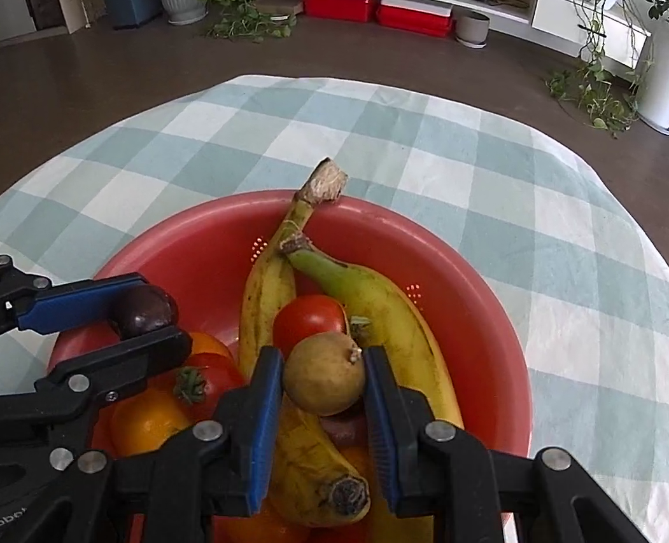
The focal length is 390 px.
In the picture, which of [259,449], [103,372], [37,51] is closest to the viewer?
[259,449]

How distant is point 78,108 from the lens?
1.302m

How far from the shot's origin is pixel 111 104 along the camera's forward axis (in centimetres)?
129.1

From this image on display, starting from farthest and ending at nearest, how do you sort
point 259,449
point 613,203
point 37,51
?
point 37,51 → point 613,203 → point 259,449

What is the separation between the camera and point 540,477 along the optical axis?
0.058 m

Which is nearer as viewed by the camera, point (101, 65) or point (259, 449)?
point (259, 449)

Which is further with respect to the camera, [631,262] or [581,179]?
[581,179]

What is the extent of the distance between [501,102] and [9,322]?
1.526m

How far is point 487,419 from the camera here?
0.134 meters

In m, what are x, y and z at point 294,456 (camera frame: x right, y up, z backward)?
(-0.011, -0.054, -0.104)

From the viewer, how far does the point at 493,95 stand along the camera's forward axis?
129.5cm

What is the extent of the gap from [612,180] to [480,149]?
1.128 meters

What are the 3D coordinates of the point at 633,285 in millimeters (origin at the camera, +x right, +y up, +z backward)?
(222, -12, -227)

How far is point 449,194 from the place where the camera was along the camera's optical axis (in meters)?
0.270

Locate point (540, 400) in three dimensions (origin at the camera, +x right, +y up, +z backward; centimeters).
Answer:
(11.2, -7.1, -18.3)

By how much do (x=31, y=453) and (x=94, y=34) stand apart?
286.7cm

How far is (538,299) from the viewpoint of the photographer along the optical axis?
0.220 metres

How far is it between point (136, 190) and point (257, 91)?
16.0 cm

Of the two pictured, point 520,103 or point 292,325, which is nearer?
point 292,325

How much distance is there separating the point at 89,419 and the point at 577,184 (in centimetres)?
36.3

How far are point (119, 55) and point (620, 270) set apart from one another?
2216 millimetres

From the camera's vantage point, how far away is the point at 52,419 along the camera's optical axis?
0.076m

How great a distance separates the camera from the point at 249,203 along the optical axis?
18.5cm
